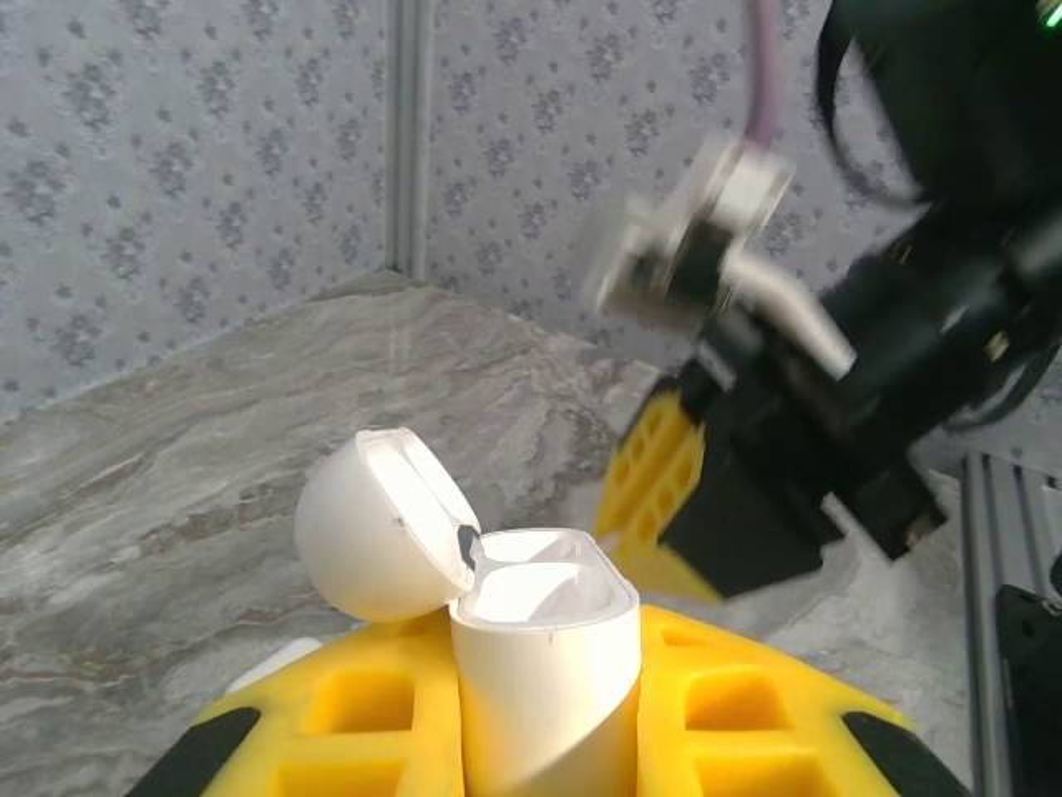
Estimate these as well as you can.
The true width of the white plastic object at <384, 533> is 0.02 m.
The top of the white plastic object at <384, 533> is 0.30 m above the work surface.
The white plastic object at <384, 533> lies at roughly 0.06 m from the camera.
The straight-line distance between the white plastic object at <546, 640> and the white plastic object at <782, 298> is 0.14 m.
